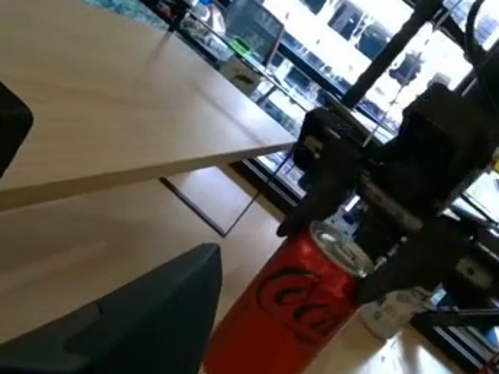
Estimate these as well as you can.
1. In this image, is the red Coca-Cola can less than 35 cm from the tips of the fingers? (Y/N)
Y
